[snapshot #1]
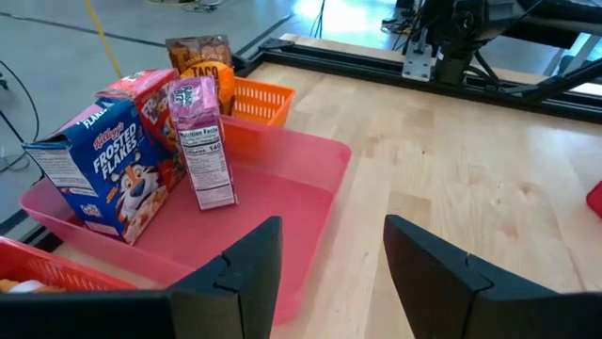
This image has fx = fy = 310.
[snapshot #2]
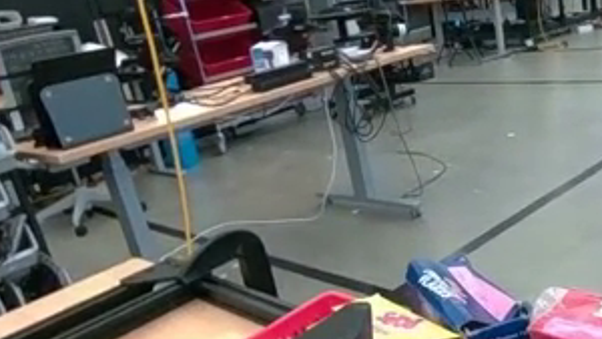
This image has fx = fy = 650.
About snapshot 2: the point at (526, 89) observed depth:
199.9 inches
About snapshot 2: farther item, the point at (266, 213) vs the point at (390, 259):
The point at (266, 213)
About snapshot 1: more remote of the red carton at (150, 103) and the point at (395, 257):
The red carton at (150, 103)
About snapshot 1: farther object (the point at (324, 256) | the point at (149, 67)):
The point at (149, 67)
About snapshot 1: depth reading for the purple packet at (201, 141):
10.3 inches
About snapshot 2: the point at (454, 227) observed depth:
110.2 inches
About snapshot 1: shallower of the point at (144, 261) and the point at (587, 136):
The point at (144, 261)
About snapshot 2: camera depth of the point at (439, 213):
118.9 inches
